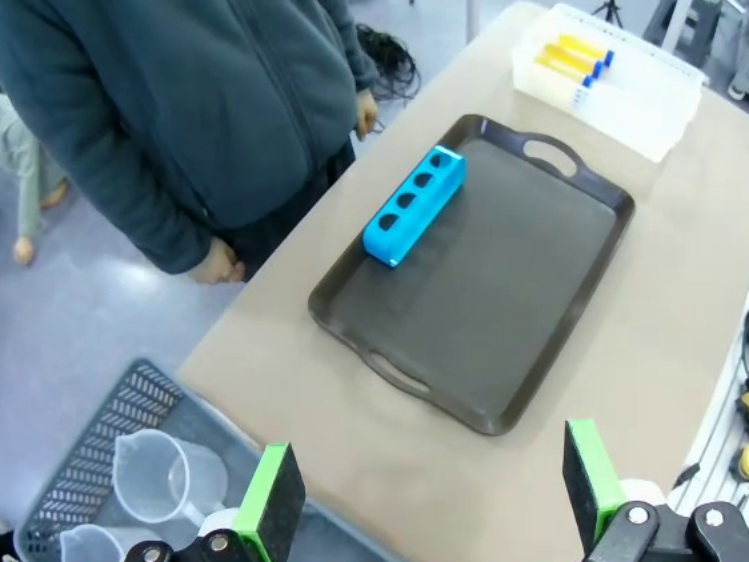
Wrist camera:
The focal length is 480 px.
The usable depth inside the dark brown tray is 0.023 m.
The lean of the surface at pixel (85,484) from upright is 2 deg.
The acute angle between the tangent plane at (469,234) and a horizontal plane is 1 deg.
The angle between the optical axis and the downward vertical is 25 deg.
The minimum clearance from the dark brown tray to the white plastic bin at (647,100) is 0.055 m.
